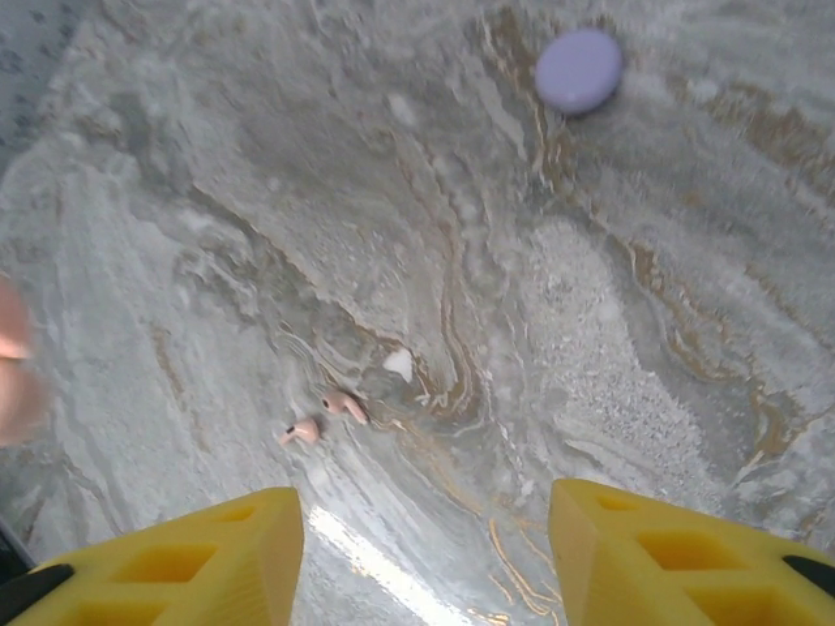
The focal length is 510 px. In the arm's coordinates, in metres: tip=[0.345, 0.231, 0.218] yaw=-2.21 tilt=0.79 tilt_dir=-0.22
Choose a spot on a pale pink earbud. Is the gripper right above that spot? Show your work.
Pale pink earbud: at (337, 401)
Going straight down, the gripper lands at: (566, 467)
Offset right in the picture ≈ -0.136 m
Offset up in the picture ≈ 0.042 m
Picture right, in the arm's axes = (cos(yaw), sin(yaw)) = (cos(-2.21), sin(-2.21)) = (-0.597, -0.803)
Picture up, in the arm's axes = (-sin(yaw), cos(yaw)) = (0.803, -0.597)
Move = offset right × picture right + offset up × picture up = -0.136 × (-0.597, -0.803) + 0.042 × (0.803, -0.597) = (0.115, 0.084) m
Goal = tip + move = (0.345, 0.231) + (0.115, 0.084) = (0.460, 0.315) m
Distance to move = √(0.115² + 0.084²) = 0.142 m
Lined up (within 0.02 m)? 0.142 ≥ 0.02, so no
